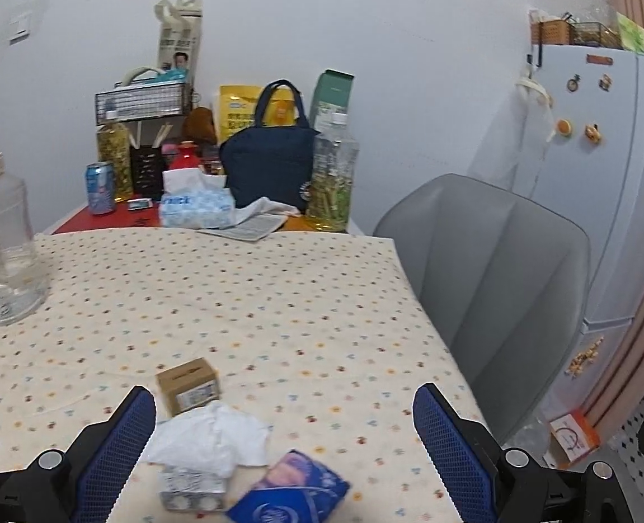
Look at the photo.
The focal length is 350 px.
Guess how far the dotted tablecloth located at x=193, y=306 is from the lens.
Roughly 38.6 centimeters.
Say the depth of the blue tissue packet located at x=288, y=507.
Roughly 17.4 centimeters.
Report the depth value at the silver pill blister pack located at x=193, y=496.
Roughly 16.4 centimeters.
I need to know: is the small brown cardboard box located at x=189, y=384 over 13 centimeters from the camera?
Yes.
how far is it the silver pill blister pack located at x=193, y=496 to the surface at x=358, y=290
Roughly 35.6 centimeters.
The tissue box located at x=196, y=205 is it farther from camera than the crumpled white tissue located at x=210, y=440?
Yes.
